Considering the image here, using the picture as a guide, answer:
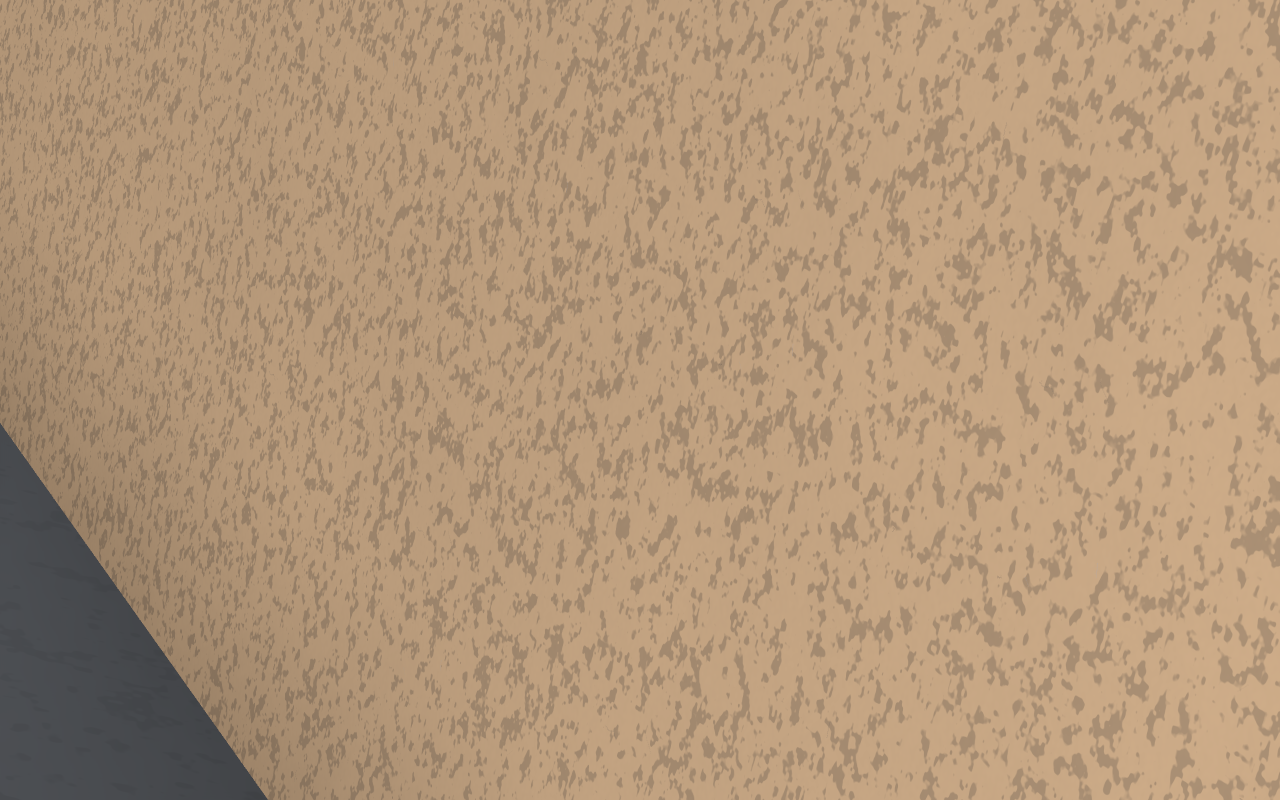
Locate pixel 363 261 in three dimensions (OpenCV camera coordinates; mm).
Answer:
(-35, -17, 434)

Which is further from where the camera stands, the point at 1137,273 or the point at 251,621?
the point at 251,621

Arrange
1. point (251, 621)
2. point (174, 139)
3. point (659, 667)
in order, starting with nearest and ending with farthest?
point (659, 667)
point (251, 621)
point (174, 139)

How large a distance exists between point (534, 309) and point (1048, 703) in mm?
115

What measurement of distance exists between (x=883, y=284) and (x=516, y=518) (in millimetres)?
77

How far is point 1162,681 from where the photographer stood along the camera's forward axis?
0.274m

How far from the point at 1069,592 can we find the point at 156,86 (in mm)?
260

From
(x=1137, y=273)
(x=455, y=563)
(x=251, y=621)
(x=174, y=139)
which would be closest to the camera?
(x=1137, y=273)

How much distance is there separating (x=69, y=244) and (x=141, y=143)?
0.107ft

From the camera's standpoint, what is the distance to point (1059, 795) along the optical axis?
0.934ft

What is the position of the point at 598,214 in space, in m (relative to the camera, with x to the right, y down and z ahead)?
(-0.005, -0.020, 0.376)

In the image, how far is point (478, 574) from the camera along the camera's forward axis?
1.283 feet

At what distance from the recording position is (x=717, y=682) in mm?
338

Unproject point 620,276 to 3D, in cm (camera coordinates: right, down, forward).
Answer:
(-0.2, -1.3, 36.9)

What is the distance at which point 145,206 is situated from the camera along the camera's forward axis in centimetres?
51.2

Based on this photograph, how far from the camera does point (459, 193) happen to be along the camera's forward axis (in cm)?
41.0

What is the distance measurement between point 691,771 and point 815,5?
3.01 inches

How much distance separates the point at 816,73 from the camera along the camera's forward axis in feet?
1.104

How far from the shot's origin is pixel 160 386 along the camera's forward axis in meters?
0.496

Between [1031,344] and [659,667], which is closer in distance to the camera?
[1031,344]

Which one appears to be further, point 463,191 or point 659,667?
point 463,191

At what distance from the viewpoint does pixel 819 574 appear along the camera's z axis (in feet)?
1.062

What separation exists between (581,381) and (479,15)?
5.9 centimetres
